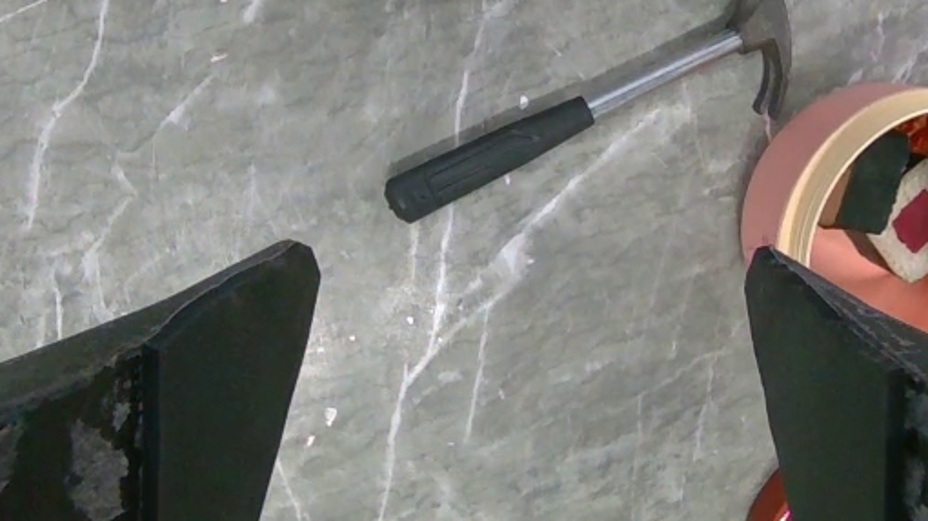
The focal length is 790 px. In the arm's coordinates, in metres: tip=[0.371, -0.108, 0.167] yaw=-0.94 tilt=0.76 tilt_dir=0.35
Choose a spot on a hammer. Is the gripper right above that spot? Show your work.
Hammer: pixel (463, 170)
Where the gripper would land: (444, 150)
Error right in the image ≈ 0.007 m
Error up in the image ≈ -0.008 m
Image right, in the arm's axes = (cos(yaw), sin(yaw)) = (cos(-0.94), sin(-0.94)) = (0.590, -0.808)
Image up, in the arm's axes = (-sin(yaw), cos(yaw)) = (0.808, 0.590)
Move = error right * image right + error up * image up = 0.007 * (0.590, -0.808) + (-0.008) * (0.808, 0.590) = (-0.002, -0.010) m
New position = tip + move = (0.371, -0.108) + (-0.002, -0.010) = (0.369, -0.118) m
Length of the move = sqrt((-0.002)^2 + (-0.010)^2) = 0.010 m
Lined up (within 0.02 m)? 0.010 < 0.02, so yes
